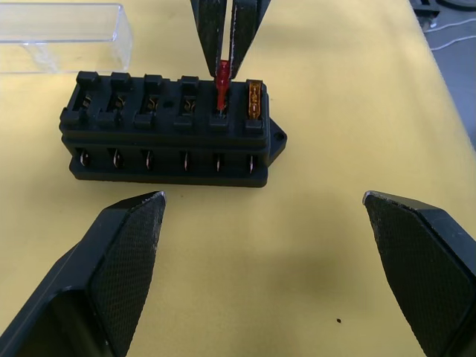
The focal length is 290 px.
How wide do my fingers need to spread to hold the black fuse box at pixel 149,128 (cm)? 4.8 cm.
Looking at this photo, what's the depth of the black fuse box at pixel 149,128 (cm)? 12.4 cm.
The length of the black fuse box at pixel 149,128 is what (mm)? 104 mm.
